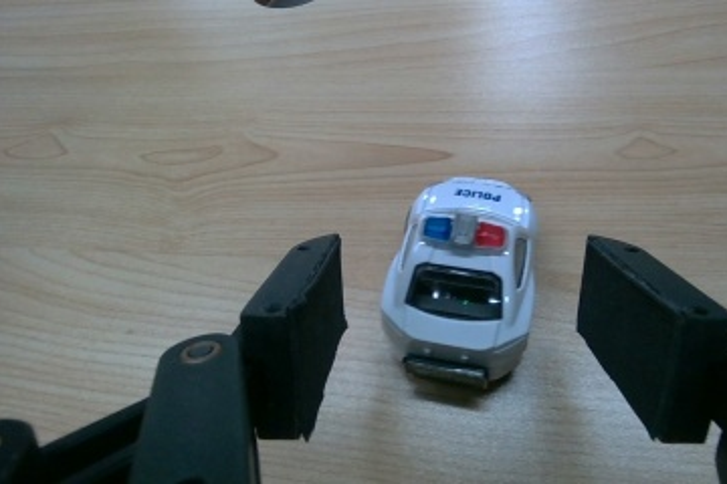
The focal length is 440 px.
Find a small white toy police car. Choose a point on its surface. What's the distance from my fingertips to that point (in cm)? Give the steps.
Where the fingertips would meet: at (458, 267), depth: about 11.2 cm
Small white toy police car: at (457, 291), depth: about 11.2 cm
Ahead = object depth - fingertip depth = 11.2 - 11.2 = 0.0 cm
Right of the fingertips: about 0.0 cm
Down from the fingertips: about 0.6 cm
Total distance = sqrt(ahead^2 + right^2 + down^2) = sqrt(0.0^2 + 0.0^2 + 0.6^2) = 0.6 cm
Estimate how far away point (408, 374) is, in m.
0.130
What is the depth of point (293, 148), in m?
0.183
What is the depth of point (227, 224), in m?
0.165
